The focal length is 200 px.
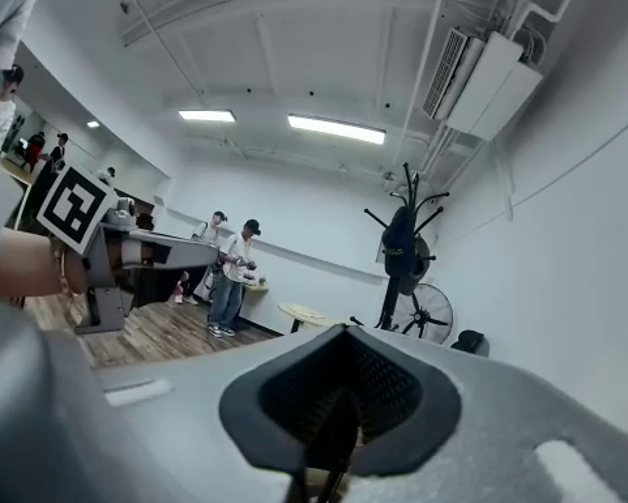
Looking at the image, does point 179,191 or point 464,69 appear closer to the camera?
point 464,69

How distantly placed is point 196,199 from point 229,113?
2087 millimetres

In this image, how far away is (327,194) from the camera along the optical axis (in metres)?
3.301

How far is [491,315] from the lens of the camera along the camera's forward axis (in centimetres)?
119.1

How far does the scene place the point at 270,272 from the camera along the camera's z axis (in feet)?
10.984

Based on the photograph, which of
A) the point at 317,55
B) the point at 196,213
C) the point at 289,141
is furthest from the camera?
the point at 196,213

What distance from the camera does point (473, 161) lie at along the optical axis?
185.0cm

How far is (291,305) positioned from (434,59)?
3.037m

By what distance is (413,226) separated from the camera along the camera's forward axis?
2.238 feet

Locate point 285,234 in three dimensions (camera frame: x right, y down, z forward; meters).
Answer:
(-0.485, -0.281, 3.322)

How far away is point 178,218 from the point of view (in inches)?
149.74

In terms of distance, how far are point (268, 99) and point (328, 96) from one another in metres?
0.979

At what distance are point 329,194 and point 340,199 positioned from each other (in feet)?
0.682

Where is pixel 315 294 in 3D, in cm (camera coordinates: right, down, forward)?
(1.3, 68.6, 314.1)

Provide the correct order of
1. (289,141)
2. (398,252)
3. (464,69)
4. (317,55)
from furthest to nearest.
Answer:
1. (289,141)
2. (317,55)
3. (464,69)
4. (398,252)

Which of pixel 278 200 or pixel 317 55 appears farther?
pixel 278 200

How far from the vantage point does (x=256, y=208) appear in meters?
3.479

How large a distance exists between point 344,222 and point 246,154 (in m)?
2.419

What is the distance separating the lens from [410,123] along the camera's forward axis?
76.87 inches

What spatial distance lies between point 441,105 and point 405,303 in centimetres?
215.4

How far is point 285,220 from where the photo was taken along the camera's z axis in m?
3.355

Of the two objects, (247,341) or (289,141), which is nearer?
(247,341)

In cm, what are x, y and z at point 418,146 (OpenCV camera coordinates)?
(136.7, -138.8, 216.3)
